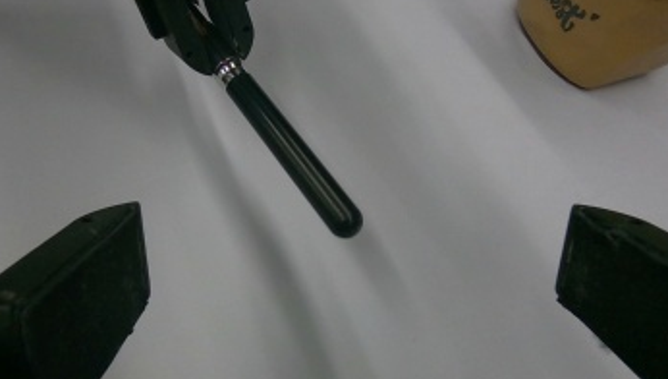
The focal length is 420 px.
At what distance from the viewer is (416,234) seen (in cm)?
18.6

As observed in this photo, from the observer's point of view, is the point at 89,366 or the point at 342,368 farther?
the point at 342,368

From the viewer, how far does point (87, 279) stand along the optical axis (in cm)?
6.5

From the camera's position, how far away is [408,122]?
0.213m

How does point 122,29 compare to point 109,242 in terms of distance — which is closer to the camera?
point 109,242

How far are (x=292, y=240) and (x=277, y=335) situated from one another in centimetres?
4.0

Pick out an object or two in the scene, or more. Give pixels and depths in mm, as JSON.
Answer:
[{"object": "cup", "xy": [616, 18], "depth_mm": 191}, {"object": "brush handle", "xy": [292, 155], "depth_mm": 145}]

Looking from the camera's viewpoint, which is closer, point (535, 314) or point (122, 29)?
point (535, 314)

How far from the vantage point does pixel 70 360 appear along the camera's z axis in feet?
0.200

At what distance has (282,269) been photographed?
17.6 centimetres

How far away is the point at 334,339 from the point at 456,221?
75mm

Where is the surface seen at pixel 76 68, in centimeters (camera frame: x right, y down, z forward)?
(-14.0, -6.6, 22.0)

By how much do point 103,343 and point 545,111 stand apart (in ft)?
0.724

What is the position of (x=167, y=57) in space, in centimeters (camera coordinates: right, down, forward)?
(-9.2, -7.3, 22.6)

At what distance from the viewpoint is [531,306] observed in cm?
17.4

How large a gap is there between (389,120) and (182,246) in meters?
0.116

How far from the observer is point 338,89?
22.1 centimetres

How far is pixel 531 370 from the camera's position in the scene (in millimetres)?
163
